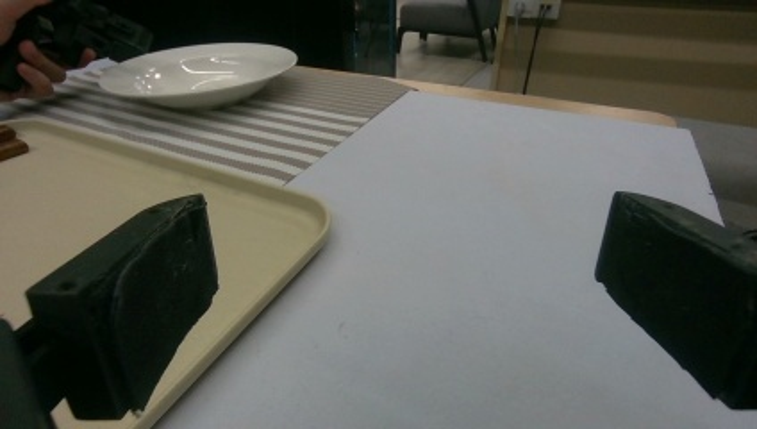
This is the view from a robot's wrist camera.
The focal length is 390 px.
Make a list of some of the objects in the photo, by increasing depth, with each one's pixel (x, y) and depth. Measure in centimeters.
1. beige tray: [72, 188]; 29.1 cm
2. striped placemat: [302, 115]; 40.7 cm
3. white plate: [222, 74]; 50.4 cm

